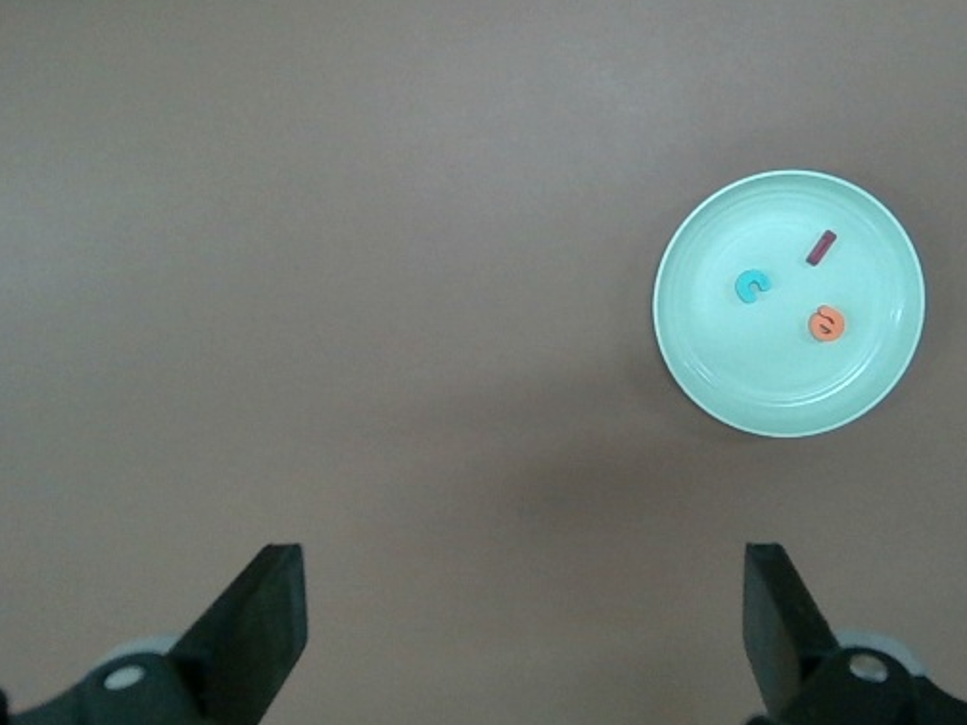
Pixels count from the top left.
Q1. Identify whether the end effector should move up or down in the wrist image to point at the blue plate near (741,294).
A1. Up.

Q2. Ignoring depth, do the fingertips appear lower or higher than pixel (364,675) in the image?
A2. Higher.

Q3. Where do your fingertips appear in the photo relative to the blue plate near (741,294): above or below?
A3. Below.

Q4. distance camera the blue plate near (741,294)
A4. Around 562mm.

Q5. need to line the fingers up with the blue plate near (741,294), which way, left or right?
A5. Right.

